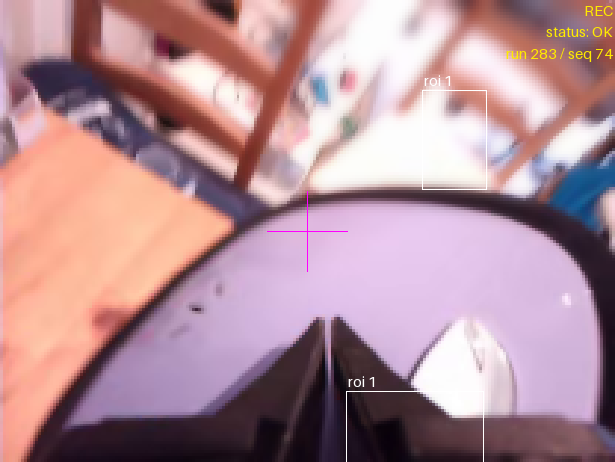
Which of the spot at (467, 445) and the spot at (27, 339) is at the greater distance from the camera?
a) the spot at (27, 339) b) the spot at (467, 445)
a

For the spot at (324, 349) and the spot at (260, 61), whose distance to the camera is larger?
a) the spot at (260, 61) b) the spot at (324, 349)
a

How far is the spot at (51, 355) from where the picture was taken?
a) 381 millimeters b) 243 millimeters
a

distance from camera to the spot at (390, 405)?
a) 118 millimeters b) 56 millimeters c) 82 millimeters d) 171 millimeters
c

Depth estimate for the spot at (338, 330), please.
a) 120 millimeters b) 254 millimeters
a

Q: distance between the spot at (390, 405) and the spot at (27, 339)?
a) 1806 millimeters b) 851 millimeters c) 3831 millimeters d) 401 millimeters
d

